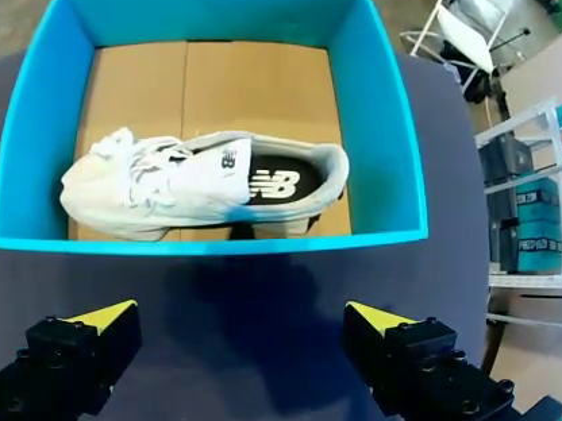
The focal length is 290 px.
### From where this photo was taken, how far away is point 177,122? Use metres.
0.322

### Point 312,55 further away than point 153,239? Return a boolean.
true

### Is point 174,333 nearer than 0.1 metres to the camera or not? Return a boolean.
false

### Give me the depth of point 339,324. Use metres.
0.343

